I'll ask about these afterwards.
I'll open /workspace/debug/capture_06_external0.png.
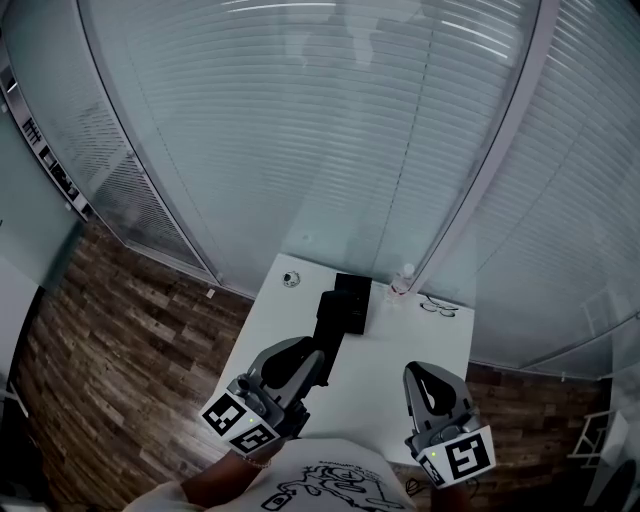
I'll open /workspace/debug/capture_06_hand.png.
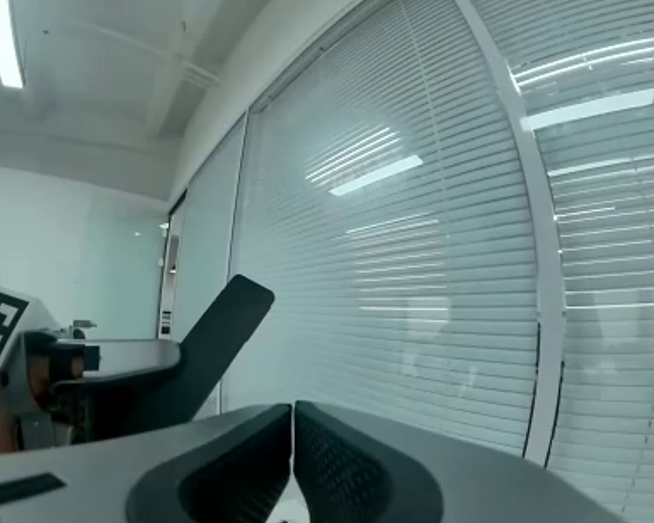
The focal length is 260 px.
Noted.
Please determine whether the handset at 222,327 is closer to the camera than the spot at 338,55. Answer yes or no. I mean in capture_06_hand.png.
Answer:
yes
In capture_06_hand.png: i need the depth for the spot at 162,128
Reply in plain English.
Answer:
It's roughly 261.9 centimeters from the lens.
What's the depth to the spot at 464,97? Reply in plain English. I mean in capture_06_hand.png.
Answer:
That's 47.1 centimeters.
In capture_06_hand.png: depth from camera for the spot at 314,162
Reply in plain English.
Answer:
Looks like 80.1 centimeters.
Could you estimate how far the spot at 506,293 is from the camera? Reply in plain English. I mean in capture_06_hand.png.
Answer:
Approximately 37.8 centimeters.
